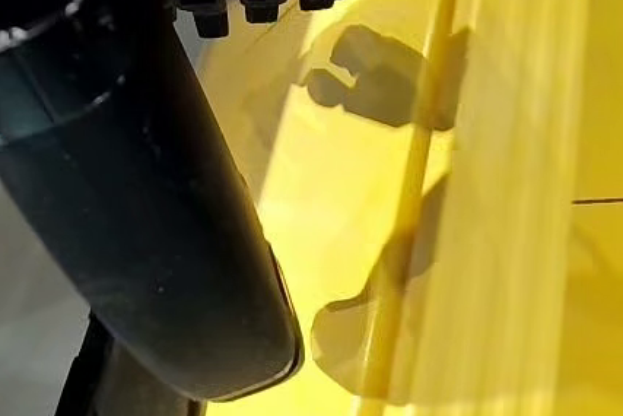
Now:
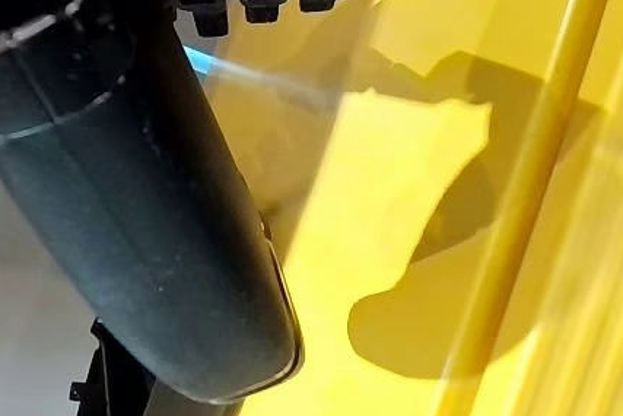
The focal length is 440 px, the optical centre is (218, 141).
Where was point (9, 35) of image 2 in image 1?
on the gripper
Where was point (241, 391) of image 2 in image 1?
on the gripper
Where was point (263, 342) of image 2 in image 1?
on the gripper
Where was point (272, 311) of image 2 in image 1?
on the gripper
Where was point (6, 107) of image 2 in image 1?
on the gripper
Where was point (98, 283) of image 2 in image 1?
on the gripper
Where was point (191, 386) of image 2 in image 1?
on the gripper
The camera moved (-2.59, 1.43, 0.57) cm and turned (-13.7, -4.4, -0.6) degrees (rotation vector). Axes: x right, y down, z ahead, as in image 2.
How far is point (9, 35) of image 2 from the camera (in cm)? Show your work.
Match in image 1: it moves with the camera, so can't triangulate
Estimated depth ≈ 4.7 cm
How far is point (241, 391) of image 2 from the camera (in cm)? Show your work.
Match in image 1: it moves with the camera, so can't triangulate
Estimated depth ≈ 8.5 cm
